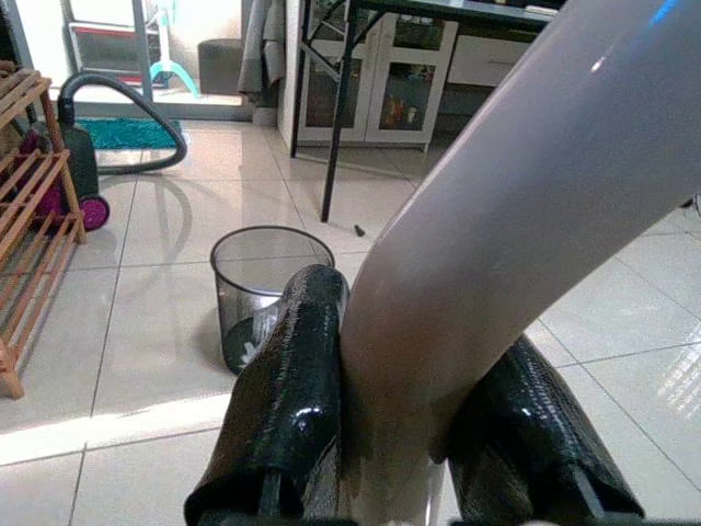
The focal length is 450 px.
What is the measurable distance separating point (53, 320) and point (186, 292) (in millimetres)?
273

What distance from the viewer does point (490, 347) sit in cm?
5.8

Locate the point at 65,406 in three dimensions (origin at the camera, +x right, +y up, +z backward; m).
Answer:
(-0.513, -0.262, -0.797)

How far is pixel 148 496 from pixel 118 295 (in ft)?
1.600

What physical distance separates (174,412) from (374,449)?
856 millimetres

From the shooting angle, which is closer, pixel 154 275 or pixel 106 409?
pixel 106 409

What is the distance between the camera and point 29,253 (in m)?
1.046

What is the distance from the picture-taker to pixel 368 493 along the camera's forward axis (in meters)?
0.078

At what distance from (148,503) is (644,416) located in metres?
0.992

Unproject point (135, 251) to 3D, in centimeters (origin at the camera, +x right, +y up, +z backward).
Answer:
(-56.6, 2.1, -116.5)

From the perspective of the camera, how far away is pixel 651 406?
0.999 meters

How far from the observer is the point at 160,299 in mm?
1037

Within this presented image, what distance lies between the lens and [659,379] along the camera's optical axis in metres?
1.069

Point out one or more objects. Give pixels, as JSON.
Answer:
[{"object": "dustpan handle", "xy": [526, 209]}]

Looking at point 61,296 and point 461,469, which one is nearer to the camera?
point 461,469

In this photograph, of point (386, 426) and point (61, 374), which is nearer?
point (386, 426)

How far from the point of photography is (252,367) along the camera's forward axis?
0.199 ft

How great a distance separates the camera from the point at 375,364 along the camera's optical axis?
0.060 meters
